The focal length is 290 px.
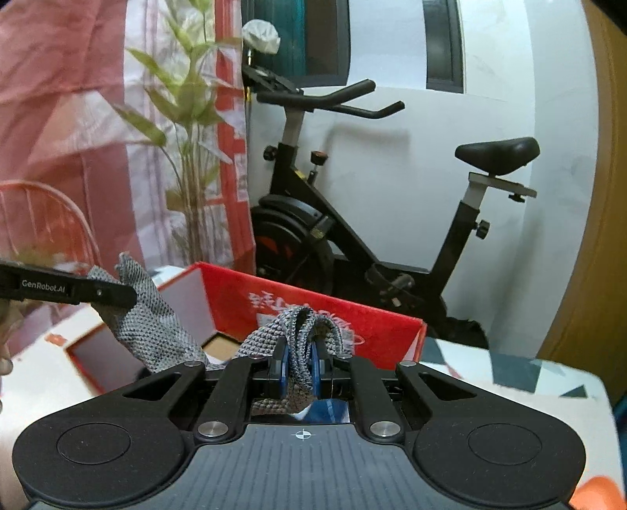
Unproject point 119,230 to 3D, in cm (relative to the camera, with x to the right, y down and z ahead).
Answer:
(-38.9, -9.4, 53.8)

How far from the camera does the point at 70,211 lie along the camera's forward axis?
41.8 cm

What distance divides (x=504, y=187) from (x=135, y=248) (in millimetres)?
923

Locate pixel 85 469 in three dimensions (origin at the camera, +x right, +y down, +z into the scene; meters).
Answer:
(-0.040, 0.037, 0.034)

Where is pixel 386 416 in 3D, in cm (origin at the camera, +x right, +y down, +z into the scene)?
(2.0, 3.3, 6.0)

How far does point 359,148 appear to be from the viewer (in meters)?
1.026

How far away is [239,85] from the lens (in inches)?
27.45

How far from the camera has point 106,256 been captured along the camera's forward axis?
20.58 inches

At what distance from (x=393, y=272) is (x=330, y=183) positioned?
0.531 metres

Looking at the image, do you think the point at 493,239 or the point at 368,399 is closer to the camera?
the point at 368,399

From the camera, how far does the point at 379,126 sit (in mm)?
953

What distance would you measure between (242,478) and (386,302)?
698 mm

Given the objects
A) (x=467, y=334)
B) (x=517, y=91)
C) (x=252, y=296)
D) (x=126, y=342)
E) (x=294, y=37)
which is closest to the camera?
(x=126, y=342)

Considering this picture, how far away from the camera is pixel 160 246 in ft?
2.134

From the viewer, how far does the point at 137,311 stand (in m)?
0.219

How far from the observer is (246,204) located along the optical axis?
87.4cm

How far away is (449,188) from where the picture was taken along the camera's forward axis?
0.915 meters

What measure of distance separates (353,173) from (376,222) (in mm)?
211

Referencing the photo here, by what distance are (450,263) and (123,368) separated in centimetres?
80.5

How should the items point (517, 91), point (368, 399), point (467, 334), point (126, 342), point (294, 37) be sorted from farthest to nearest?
point (294, 37) > point (467, 334) > point (517, 91) > point (126, 342) > point (368, 399)

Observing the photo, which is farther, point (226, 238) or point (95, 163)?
point (226, 238)

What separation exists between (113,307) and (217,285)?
0.190m

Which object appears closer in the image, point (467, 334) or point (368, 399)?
point (368, 399)
